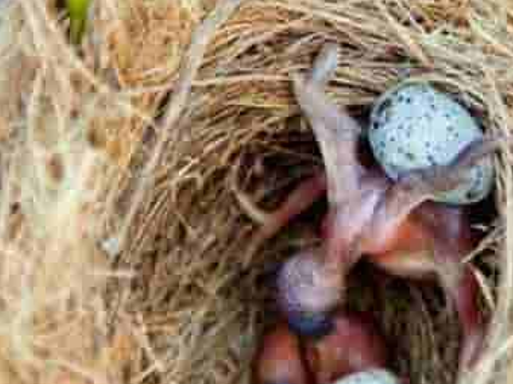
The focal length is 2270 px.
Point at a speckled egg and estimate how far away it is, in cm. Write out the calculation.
Pixel: (427, 137)
Edges: (378, 99), (490, 188)
Apparent size = √((490 − 378)² + (188 − 99)²) = 143 px
Actual size ≈ 1.8 cm
Depth = focal length × actual size / apparent size = 2270 × 1.8 / 143 = 28.6 cm
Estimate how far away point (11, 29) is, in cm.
26.0
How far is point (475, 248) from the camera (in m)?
0.290
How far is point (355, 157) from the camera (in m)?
0.292
